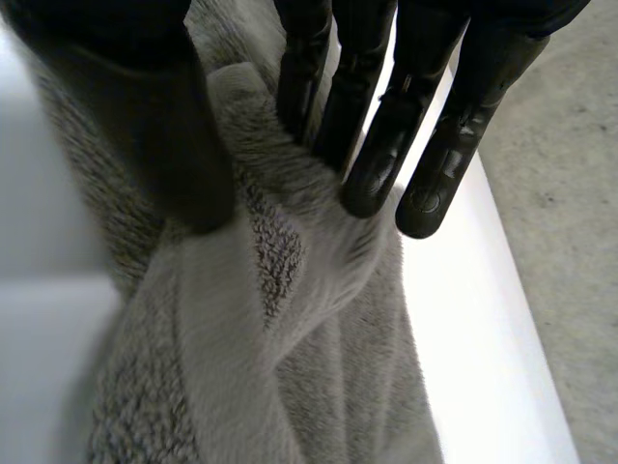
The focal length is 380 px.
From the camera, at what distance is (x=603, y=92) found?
1.768 feet

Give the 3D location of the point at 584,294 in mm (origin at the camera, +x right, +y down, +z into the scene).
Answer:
(418, 98, 564)

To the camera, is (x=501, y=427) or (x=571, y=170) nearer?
(x=501, y=427)

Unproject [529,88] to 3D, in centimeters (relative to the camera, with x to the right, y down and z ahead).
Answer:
(35.3, -22.1, 59.5)

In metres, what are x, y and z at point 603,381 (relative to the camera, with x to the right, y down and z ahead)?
(0.439, 0.225, 0.557)

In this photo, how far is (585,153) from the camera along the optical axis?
1.821ft

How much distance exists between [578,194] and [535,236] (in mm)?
85

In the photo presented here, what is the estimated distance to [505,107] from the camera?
24.26 inches

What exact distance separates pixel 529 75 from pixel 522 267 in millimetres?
303

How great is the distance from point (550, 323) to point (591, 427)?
15.9 centimetres

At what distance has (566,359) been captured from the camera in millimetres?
582

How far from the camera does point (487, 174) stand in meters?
0.64

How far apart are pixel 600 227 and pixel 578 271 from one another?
2.76 inches

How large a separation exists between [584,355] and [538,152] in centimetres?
31.7

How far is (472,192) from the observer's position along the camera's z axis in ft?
1.83

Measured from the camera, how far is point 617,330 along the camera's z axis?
54.3 centimetres

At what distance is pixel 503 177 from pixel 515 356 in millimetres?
286

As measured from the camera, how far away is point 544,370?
577mm

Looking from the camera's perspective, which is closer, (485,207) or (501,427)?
(501,427)

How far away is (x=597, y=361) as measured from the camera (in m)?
0.56
